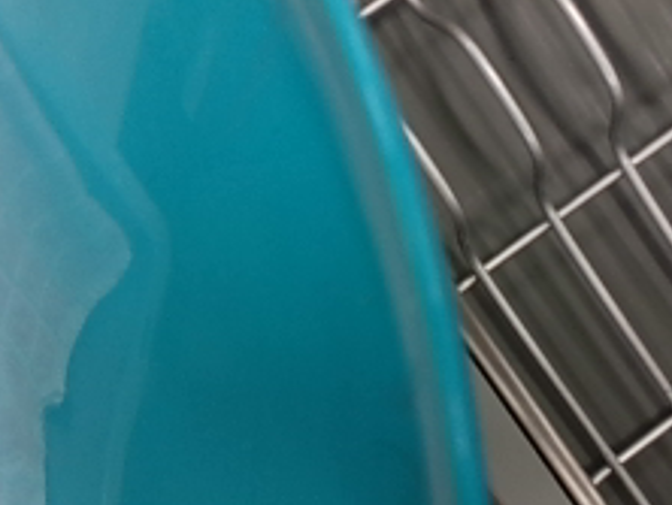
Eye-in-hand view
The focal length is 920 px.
the surface at (507, 412) ↔ the surface at (606, 421) distance (cm): 10.6
range the surface at (628, 146) to the surface at (667, 101) (cm): 2.2
the surface at (513, 346) camera range (cm): 32.4
the surface at (628, 146) z-depth (cm): 32.7
the surface at (652, 65) camera distance (cm): 32.7
proximity winner the surface at (619, 134) vs the surface at (507, 412): surface at (507, 412)
spatial distance the surface at (619, 134) to the surface at (652, 65) (cm): 4.1
sensor-to-surface at (606, 421) distance (cm): 33.0
